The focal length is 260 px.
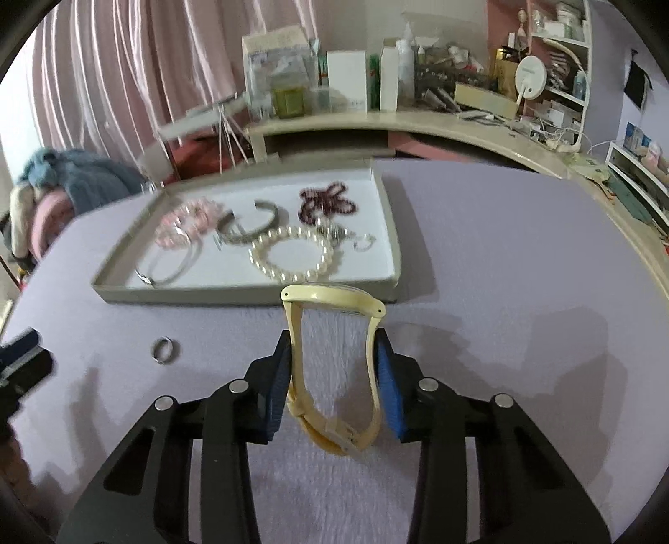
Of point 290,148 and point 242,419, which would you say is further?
point 290,148

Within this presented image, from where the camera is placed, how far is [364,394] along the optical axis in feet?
0.448

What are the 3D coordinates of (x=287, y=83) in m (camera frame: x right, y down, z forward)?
(-0.129, -0.518, 0.565)

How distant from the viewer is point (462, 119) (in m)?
0.595

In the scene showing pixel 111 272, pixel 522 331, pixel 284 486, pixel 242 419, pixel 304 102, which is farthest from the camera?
pixel 304 102

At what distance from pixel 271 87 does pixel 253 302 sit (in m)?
0.659

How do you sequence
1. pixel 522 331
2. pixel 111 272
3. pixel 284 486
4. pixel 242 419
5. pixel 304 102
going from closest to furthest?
pixel 242 419 → pixel 284 486 → pixel 522 331 → pixel 111 272 → pixel 304 102

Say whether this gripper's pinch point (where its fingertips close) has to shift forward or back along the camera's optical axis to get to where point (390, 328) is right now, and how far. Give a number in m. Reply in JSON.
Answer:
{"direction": "forward", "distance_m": 0.036}

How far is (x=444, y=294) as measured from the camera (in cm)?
18.0

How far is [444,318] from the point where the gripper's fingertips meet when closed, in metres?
0.084

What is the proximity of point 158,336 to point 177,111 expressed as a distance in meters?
1.038

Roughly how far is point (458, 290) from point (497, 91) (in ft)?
3.397

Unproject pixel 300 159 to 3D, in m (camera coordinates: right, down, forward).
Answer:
(-0.092, -0.304, 0.650)

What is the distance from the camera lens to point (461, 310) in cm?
16.8

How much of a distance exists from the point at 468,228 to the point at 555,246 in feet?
0.363

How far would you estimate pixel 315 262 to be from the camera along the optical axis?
210mm

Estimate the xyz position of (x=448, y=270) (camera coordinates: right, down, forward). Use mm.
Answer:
(93, -2, 195)

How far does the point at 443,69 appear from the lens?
64.1cm

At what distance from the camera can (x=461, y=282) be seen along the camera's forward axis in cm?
18.5

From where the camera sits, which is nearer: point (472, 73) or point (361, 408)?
point (361, 408)

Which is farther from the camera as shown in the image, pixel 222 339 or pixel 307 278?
pixel 307 278

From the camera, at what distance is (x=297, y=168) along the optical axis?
0.299m

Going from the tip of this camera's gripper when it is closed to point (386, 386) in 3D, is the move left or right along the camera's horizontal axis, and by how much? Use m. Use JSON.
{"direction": "right", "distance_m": 0.018}

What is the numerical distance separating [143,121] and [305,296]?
47.79 inches

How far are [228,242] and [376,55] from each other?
2.223 feet

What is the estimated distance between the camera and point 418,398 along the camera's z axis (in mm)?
73

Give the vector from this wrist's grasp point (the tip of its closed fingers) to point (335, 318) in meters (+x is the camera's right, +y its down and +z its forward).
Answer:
(0.000, -0.005, 0.045)
